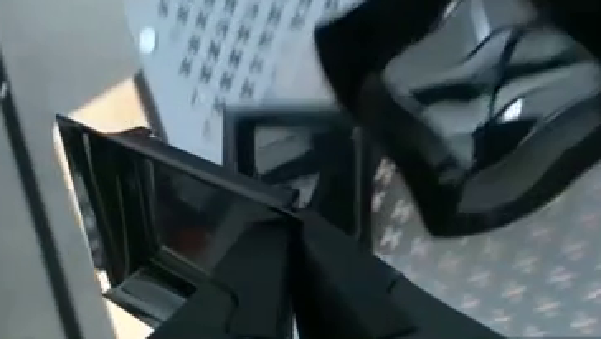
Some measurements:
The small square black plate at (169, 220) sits 13.1 cm from the camera.
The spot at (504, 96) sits 20.1 cm from the camera.
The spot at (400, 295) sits 7.2 cm from the camera.
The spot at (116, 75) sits 130.5 cm from the camera.
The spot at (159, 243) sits 13.9 cm from the camera.
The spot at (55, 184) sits 135.2 cm from the camera.
